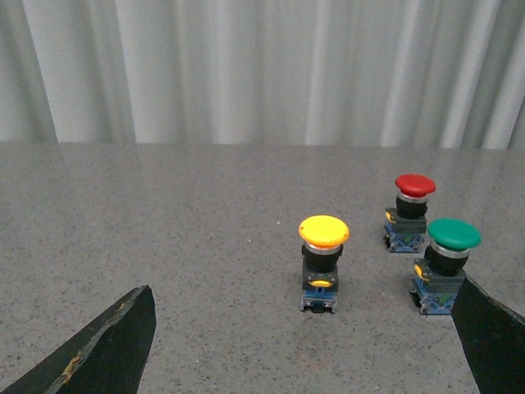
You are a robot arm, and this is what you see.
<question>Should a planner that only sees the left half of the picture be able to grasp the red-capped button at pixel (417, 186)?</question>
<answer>no</answer>
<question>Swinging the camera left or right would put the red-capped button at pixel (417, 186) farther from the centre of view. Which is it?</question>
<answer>left</answer>
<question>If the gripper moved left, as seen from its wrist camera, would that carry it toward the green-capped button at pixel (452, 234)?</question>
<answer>no</answer>
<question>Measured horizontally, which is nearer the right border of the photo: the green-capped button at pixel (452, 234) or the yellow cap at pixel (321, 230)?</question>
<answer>the green-capped button</answer>
